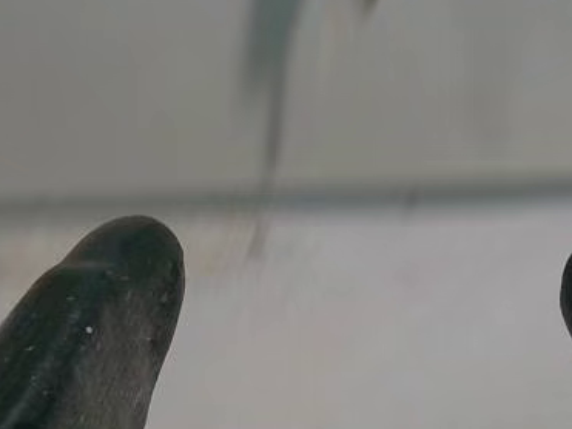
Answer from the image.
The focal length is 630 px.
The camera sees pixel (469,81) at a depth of 192 mm.
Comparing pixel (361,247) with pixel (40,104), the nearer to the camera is pixel (40,104).
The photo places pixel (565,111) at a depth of 203 mm.
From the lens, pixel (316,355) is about 235 mm away.
